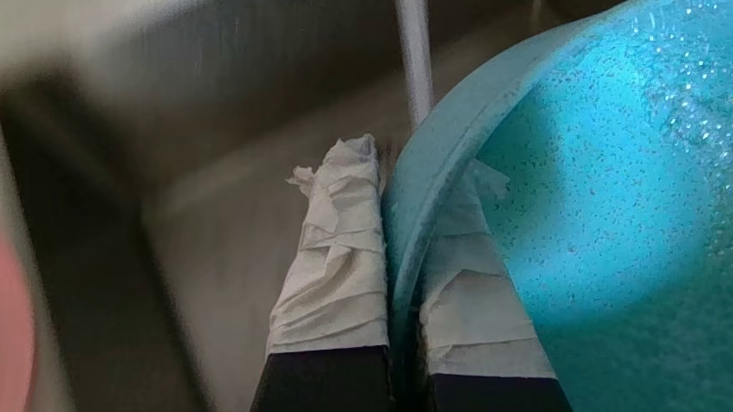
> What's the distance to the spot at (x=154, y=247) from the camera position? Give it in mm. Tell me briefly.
In camera coordinates, the spot at (x=154, y=247) has a depth of 512 mm.
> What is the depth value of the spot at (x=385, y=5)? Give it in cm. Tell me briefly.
From the viewpoint of this photo, the spot at (x=385, y=5) is 49.8 cm away.
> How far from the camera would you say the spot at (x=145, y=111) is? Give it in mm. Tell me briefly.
The spot at (x=145, y=111) is at a depth of 455 mm.
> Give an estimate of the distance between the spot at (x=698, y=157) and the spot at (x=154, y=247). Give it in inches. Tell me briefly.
The spot at (x=154, y=247) lies at a distance from the spot at (x=698, y=157) of about 18.3 in.
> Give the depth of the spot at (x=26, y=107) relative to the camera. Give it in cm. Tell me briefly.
The distance between the lens and the spot at (x=26, y=107) is 37.4 cm.
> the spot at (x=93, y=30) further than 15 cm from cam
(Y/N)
Y
